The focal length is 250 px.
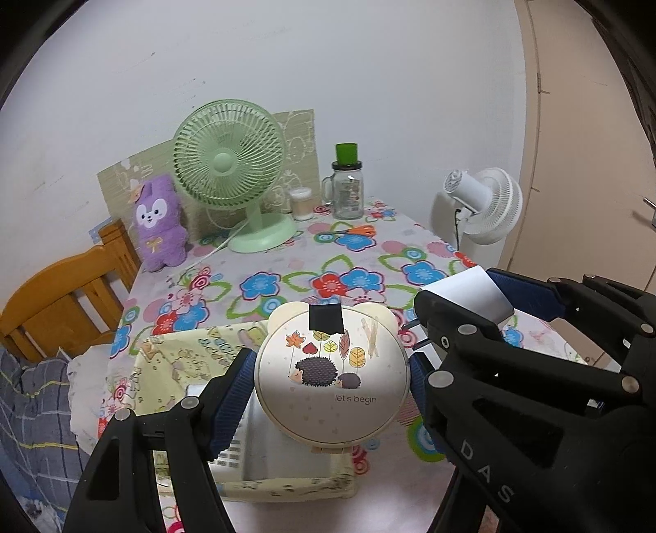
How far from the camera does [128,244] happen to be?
507 millimetres

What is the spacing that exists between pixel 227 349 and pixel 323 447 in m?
0.18

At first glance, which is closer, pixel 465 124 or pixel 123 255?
pixel 123 255

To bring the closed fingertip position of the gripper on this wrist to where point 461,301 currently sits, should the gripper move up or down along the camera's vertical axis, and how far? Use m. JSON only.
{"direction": "up", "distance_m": 0.027}

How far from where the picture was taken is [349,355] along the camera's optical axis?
11.8cm

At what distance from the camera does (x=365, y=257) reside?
479mm

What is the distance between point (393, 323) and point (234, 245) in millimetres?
499

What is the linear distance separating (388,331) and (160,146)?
0.66 meters

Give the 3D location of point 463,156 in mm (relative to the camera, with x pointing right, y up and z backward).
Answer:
(515, 507, -788)

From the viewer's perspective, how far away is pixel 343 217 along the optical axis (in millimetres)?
615

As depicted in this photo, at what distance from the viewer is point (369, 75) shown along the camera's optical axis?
1.699 ft

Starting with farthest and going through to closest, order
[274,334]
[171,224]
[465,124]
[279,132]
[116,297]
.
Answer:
[465,124] → [116,297] → [171,224] → [279,132] → [274,334]

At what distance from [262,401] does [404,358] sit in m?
0.07

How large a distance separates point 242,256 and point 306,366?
45.8 centimetres

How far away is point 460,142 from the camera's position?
29.43 inches

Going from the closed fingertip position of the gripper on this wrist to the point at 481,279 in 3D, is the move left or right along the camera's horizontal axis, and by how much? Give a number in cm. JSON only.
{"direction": "right", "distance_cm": 8.5}

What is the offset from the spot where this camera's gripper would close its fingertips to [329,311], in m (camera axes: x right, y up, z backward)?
(0.000, 0.022, -0.003)

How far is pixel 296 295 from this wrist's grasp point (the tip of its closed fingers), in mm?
282

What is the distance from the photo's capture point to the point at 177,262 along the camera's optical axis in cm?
51.9

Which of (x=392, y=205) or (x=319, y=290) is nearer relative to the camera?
(x=319, y=290)

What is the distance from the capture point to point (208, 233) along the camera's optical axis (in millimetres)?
626

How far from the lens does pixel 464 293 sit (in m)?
0.12

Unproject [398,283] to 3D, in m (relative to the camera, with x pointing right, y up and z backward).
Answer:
(0.113, 0.006, -0.412)

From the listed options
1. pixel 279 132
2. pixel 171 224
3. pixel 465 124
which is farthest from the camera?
pixel 465 124

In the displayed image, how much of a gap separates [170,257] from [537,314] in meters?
0.64

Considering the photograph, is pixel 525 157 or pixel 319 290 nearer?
pixel 319 290

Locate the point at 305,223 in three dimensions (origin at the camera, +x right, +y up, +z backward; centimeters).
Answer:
(-6.3, 15.8, -61.9)
